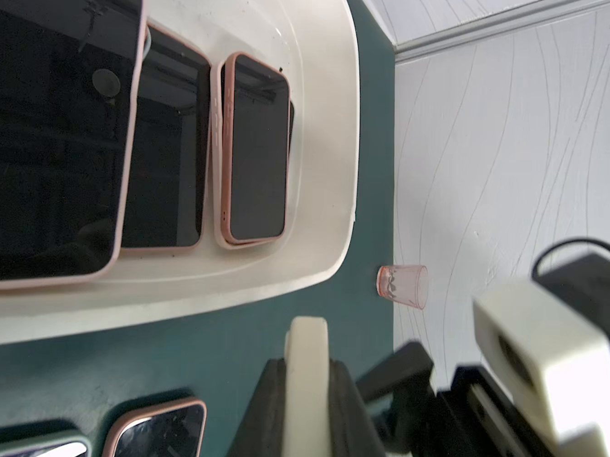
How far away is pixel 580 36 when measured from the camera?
0.508 metres

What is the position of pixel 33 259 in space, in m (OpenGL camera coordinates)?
(-0.112, -0.012, -0.129)

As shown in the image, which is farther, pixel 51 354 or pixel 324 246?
pixel 324 246

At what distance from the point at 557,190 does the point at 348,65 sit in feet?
1.538

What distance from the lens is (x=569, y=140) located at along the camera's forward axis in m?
0.523

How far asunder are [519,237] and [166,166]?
0.614 metres

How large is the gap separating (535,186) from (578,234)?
0.100 meters

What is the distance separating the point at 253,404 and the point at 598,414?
99 millimetres

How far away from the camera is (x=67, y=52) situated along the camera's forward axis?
134 mm

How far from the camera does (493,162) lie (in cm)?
58.7

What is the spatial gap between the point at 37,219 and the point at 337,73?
0.291 metres

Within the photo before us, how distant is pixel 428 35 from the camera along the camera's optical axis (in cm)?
61.4

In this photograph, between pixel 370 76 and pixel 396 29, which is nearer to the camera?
pixel 370 76

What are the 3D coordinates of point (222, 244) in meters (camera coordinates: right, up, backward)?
(-0.068, -0.011, -0.257)

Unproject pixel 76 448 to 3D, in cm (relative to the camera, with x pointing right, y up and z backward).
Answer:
(-13.4, -12.0, -18.9)

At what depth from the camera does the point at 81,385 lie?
0.639 feet

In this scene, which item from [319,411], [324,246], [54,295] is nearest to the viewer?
[319,411]

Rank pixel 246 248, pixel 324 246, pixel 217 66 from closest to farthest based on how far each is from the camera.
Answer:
pixel 217 66 → pixel 246 248 → pixel 324 246

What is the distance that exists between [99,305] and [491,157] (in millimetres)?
663

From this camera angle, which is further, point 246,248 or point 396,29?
point 396,29

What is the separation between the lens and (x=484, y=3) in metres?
0.524

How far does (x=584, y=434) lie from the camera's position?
9.4 cm

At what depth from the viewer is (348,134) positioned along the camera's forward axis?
323 mm
